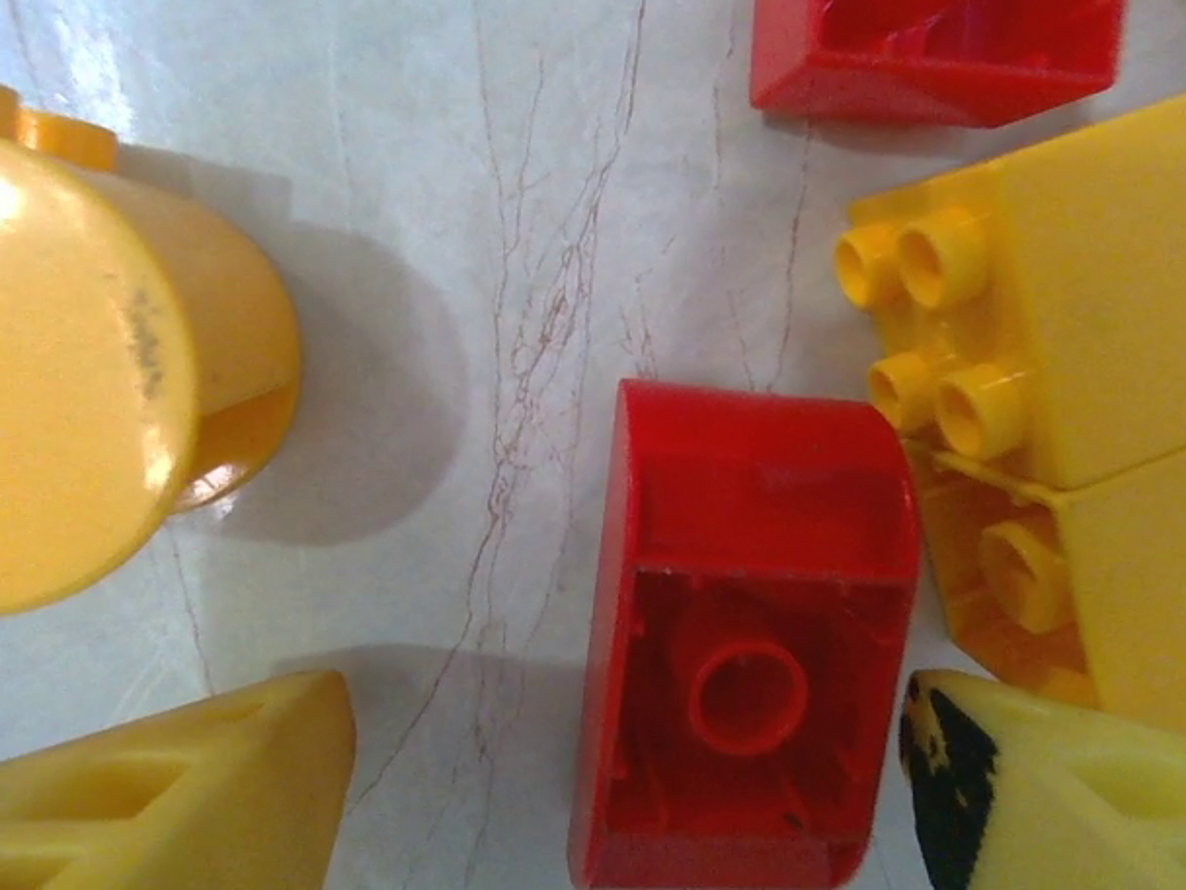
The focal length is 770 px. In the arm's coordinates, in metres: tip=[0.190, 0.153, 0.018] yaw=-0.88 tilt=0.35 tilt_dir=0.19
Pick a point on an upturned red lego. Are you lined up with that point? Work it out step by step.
Upturned red lego: at (751, 637)
Going straight down, the gripper lands at: (627, 713)
Error right in the image ≈ 0.012 m
Error up in the image ≈ 0.013 m
Image right, in the arm's axes = (cos(yaw), sin(yaw)) = (cos(-0.88), sin(-0.88)) = (0.637, -0.771)
Image up, in the arm's axes = (-sin(yaw), cos(yaw)) = (0.771, 0.637)
Move = error right × image right + error up × image up = 0.012 × (0.637, -0.771) + 0.013 × (0.771, 0.637) = (0.018, -0.001) m
New position = tip + move = (0.190, 0.153) + (0.018, -0.001) = (0.208, 0.152) m
Length of the move = √(0.018² + (-0.001)²) = 0.018 m
Lined up (within 0.02 m)? 0.018 < 0.02, so yes
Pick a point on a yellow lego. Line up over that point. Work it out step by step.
Yellow lego: at (1073, 342)
Going straight down, the gripper lands at: (627, 713)
Error right in the image ≈ 0.038 m
Error up in the image ≈ 0.045 m
Image right, in the arm's axes = (cos(yaw), sin(yaw)) = (cos(-0.88), sin(-0.88)) = (0.637, -0.771)
Image up, in the arm's axes = (-sin(yaw), cos(yaw)) = (0.771, 0.637)
Move = error right × image right + error up × image up = 0.038 × (0.637, -0.771) + 0.045 × (0.771, 0.637) = (0.059, -0.001) m
New position = tip + move = (0.190, 0.153) + (0.059, -0.001) = (0.249, 0.152) m
Length of the move = √(0.059² + (-0.001)²) = 0.059 m
Lined up already (within 0.02 m)? 0.059 ≥ 0.02, so no
